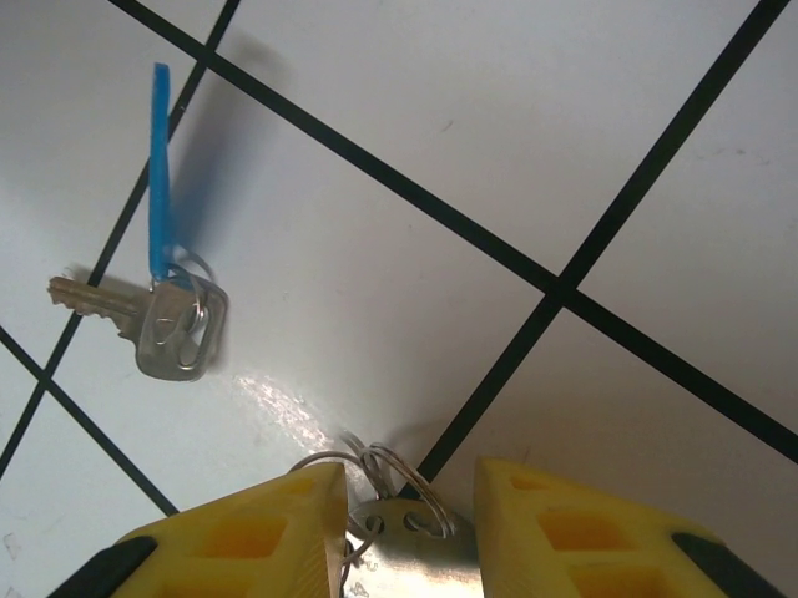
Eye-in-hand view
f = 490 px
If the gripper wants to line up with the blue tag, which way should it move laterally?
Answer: left
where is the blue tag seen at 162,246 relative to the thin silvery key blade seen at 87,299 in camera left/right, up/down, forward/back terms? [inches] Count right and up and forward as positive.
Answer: 1.0, 0.5, -0.5
